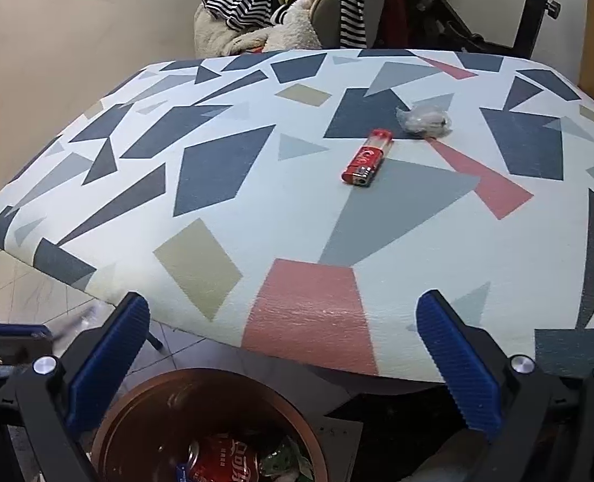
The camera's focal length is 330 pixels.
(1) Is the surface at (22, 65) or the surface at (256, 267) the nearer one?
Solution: The surface at (256, 267)
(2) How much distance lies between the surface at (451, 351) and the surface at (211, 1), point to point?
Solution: 44.8 inches
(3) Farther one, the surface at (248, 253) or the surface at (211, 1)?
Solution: The surface at (211, 1)
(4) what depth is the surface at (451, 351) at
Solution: 3.6 inches
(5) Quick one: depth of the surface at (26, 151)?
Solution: 37.4 inches
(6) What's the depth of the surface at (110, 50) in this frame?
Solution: 36.2 inches
